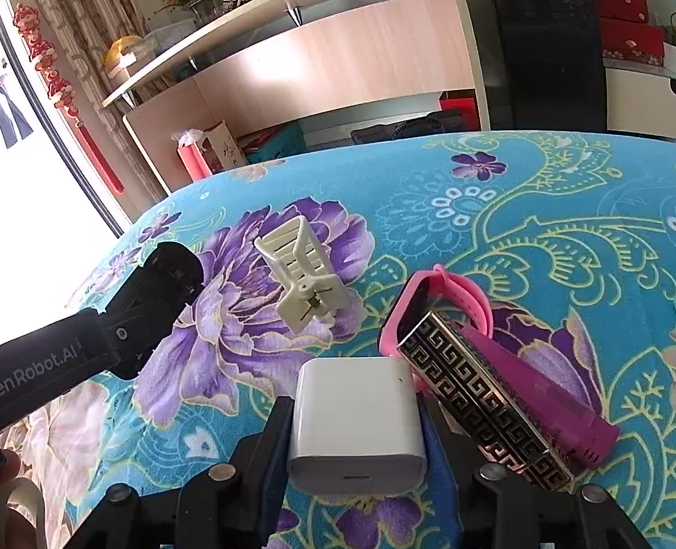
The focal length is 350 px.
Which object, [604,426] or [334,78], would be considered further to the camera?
[334,78]

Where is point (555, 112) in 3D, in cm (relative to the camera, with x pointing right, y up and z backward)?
(67.3, 53.9, -87.9)

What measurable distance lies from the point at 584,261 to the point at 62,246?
5.649 ft

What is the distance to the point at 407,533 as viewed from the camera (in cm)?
9.8

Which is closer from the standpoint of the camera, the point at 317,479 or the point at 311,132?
the point at 317,479

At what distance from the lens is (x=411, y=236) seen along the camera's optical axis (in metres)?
0.215

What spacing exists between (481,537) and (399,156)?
0.291 m

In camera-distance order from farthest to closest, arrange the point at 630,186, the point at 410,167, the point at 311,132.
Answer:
the point at 311,132
the point at 410,167
the point at 630,186

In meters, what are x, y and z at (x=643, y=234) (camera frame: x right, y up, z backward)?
(0.182, 0.031, -0.152)

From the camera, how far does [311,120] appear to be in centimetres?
158.2

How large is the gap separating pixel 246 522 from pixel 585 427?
115 mm

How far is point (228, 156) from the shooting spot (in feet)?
4.268

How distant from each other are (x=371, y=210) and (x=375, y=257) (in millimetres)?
53

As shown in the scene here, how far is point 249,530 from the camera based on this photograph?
0.187 feet

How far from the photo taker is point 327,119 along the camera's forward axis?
1547mm

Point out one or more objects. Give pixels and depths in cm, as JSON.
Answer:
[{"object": "magenta case", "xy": [550, 397], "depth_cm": 10.5}, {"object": "pink watch", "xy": [434, 295], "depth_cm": 17.2}, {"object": "gold-patterned harmonica", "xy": [476, 390], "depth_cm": 9.8}, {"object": "white charger block", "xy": [357, 422], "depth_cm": 9.4}]

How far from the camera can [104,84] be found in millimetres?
1051

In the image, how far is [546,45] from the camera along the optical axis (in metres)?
0.743
